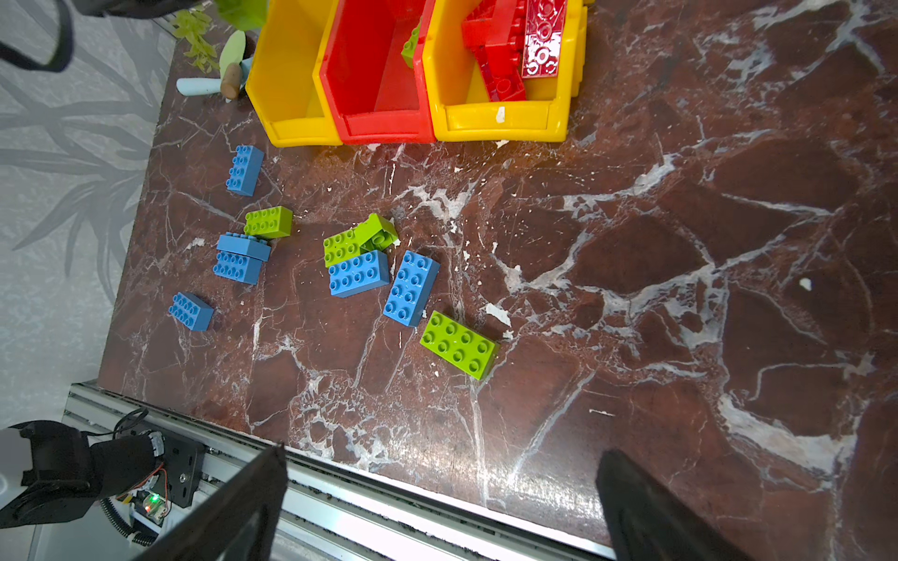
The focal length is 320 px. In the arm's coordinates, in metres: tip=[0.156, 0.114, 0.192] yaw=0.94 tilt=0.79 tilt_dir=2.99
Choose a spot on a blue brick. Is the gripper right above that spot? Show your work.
Blue brick: at (409, 293)
Going straight down, the gripper lands at: (530, 394)
Gap right in the picture ≈ -0.102 m
Gap up in the picture ≈ 0.084 m
Picture right, in the arm's axes = (cos(yaw), sin(yaw)) = (cos(0.94), sin(0.94)) = (0.590, 0.808)
Picture up, in the arm's axes = (-sin(yaw), cos(yaw)) = (-0.808, 0.590)
Move = gap right × picture right + gap up × picture up = -0.102 × (0.590, 0.808) + 0.084 × (-0.808, 0.590) = (-0.128, -0.033) m
Goal = tip + move = (0.156, 0.114) + (-0.128, -0.033) = (0.028, 0.081) m
Distance to move = √((-0.128)² + (-0.033)²) = 0.132 m
Lined up (within 0.02 m)? 0.132 ≥ 0.02, so no
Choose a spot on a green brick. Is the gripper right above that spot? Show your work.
Green brick: at (459, 345)
Going straight down, the gripper lands at: (530, 394)
Gap right in the picture ≈ -0.054 m
Gap up in the picture ≈ 0.037 m
Picture right, in the arm's axes = (cos(yaw), sin(yaw)) = (cos(0.94), sin(0.94)) = (0.590, 0.808)
Picture up, in the arm's axes = (-sin(yaw), cos(yaw)) = (-0.808, 0.590)
Move = gap right × picture right + gap up × picture up = -0.054 × (0.590, 0.808) + 0.037 × (-0.808, 0.590) = (-0.062, -0.022) m
Goal = tip + move = (0.156, 0.114) + (-0.062, -0.022) = (0.094, 0.092) m
Distance to move = √((-0.062)² + (-0.022)²) = 0.066 m
Lined up (within 0.02 m)? 0.066 ≥ 0.02, so no
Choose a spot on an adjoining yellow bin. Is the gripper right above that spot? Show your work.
Adjoining yellow bin: at (469, 118)
Going straight down, the gripper lands at: (530, 394)
Gap right in the picture ≈ -0.032 m
Gap up in the picture ≈ 0.225 m
Picture right, in the arm's axes = (cos(yaw), sin(yaw)) = (cos(0.94), sin(0.94)) = (0.590, 0.808)
Picture up, in the arm's axes = (-sin(yaw), cos(yaw)) = (-0.808, 0.590)
Move = gap right × picture right + gap up × picture up = -0.032 × (0.590, 0.808) + 0.225 × (-0.808, 0.590) = (-0.201, 0.107) m
Goal = tip + move = (0.156, 0.114) + (-0.201, 0.107) = (-0.045, 0.221) m
Distance to move = √((-0.201)² + 0.107²) = 0.228 m
Lined up (within 0.02 m)? 0.228 ≥ 0.02, so no
